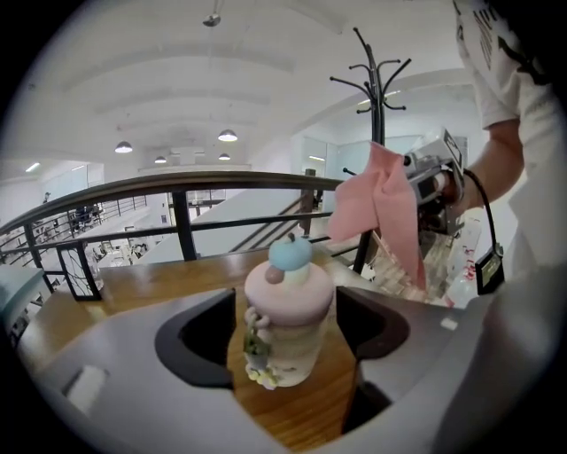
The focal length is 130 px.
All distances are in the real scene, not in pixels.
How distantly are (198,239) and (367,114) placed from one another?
4.21m

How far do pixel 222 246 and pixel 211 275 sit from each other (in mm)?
1939

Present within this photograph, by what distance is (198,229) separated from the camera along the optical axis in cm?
53.8

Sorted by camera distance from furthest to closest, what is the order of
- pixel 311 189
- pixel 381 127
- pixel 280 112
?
pixel 280 112
pixel 311 189
pixel 381 127

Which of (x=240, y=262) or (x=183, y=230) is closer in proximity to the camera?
(x=240, y=262)

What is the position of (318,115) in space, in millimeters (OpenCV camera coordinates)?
(516, -1749, 1761)

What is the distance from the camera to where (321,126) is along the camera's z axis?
290.5 cm

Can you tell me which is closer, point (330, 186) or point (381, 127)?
point (381, 127)

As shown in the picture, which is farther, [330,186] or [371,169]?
[330,186]

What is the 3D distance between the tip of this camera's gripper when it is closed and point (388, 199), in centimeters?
12.4

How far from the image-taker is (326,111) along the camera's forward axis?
5.244 feet

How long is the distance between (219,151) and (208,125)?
128.8 centimetres

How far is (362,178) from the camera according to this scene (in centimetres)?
14.2

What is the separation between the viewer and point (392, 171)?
116mm

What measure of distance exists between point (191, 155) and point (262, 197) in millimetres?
4943

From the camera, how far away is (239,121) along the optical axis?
12.341ft

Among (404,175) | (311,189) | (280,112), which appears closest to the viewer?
(404,175)

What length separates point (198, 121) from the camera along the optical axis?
11.133 ft

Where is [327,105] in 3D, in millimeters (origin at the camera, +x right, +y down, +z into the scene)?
(592, -1729, 1499)

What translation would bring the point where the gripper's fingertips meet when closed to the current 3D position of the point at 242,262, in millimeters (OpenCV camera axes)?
(-146, 64, 291)

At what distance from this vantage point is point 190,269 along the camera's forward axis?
1.101ft

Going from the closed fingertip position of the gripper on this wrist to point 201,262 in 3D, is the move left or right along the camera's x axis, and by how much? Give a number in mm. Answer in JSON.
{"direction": "left", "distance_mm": 274}

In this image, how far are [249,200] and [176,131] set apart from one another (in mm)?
4813

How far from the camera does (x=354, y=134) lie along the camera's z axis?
2.93 metres

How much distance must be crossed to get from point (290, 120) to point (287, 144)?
583 mm

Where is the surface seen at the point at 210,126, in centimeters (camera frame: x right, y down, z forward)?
(-273.2, -355.1, 378.9)

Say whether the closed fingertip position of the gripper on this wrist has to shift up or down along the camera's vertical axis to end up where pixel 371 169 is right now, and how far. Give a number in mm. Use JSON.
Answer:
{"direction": "up", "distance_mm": 120}
